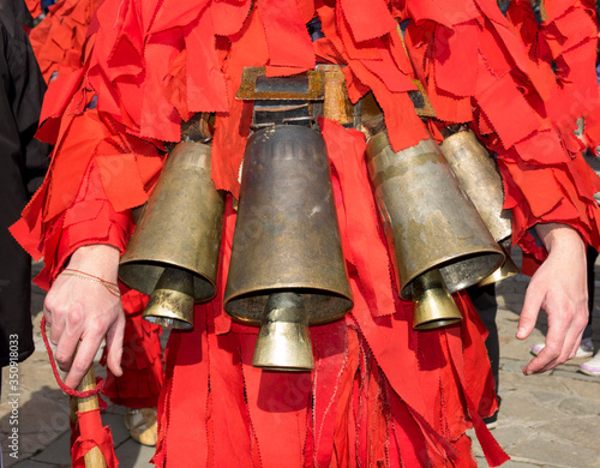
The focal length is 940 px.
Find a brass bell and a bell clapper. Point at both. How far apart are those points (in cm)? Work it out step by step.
Brass bell: pixel (286, 247), depth ≈ 113.0 cm
Bell clapper: pixel (285, 335), depth ≈ 113.9 cm
Difference across the image ≈ 10.6 cm
Depth difference = 113.9 - 113.0 = 0.9 cm
Distance = √(difference across the image² + depth difference²) = √(10.6² + 0.9²) = 10.6 cm
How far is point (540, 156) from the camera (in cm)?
128.1
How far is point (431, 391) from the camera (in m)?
1.339
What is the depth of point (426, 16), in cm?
128.7
